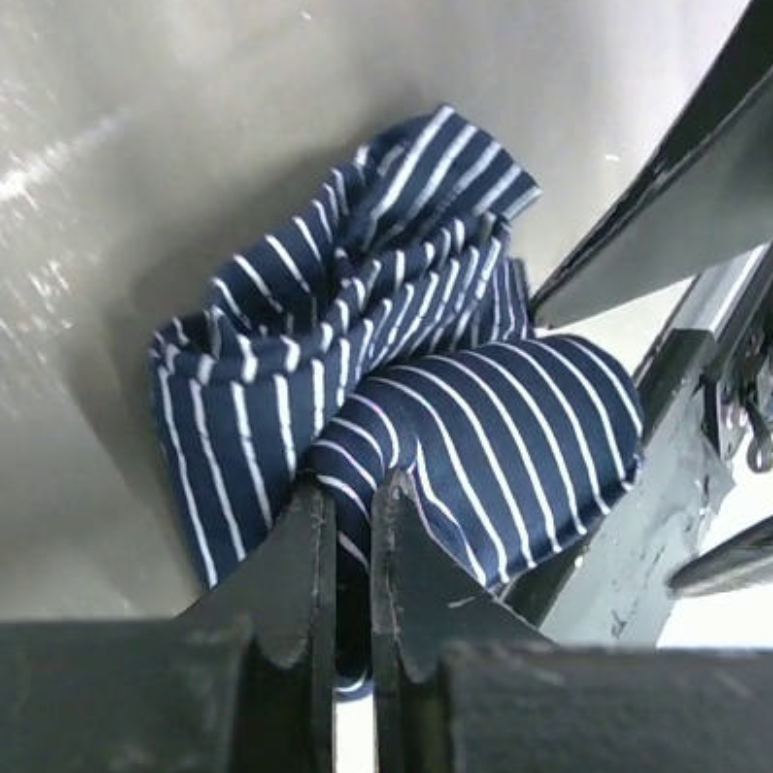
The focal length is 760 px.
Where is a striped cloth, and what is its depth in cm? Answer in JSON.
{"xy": [362, 346], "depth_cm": 14.0}
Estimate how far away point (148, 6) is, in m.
0.121
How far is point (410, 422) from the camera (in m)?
0.145
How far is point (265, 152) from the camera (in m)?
0.144
